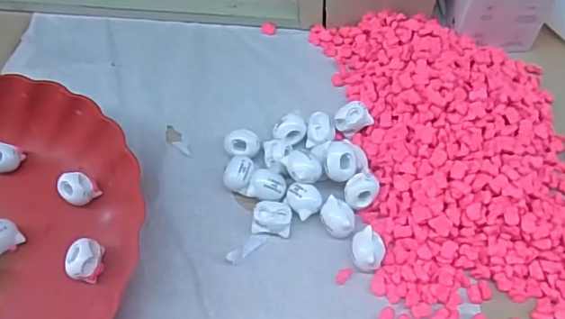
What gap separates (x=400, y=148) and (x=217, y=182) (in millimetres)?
130

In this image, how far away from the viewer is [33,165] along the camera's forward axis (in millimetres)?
390

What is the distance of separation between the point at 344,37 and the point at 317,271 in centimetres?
19.9

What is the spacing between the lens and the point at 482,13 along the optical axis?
391mm

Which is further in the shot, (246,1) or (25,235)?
(246,1)

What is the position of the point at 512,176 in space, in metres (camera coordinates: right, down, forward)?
(0.145, 0.010, 0.330)

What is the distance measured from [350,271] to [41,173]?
23.6 centimetres

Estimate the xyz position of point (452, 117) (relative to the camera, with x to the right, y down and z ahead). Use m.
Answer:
(0.114, -0.028, 0.350)

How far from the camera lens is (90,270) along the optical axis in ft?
1.087

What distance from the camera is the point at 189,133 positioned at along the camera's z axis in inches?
15.38

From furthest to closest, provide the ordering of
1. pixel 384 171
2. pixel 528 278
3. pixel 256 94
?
pixel 256 94
pixel 384 171
pixel 528 278

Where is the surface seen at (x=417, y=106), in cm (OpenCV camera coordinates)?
(9.2, -3.6, 36.0)

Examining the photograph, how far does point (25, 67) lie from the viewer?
0.423 metres

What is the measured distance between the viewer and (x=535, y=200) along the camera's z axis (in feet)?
1.084

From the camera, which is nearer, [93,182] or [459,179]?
[459,179]

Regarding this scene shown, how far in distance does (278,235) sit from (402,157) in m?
0.098

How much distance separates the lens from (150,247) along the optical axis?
0.343m

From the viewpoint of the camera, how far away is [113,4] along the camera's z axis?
0.466 metres

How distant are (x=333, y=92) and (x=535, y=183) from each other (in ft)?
0.519

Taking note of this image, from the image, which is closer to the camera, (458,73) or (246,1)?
(458,73)

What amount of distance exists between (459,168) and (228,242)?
157 millimetres

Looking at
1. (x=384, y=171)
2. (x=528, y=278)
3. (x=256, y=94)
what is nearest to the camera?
(x=528, y=278)

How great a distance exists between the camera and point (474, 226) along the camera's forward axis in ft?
1.072
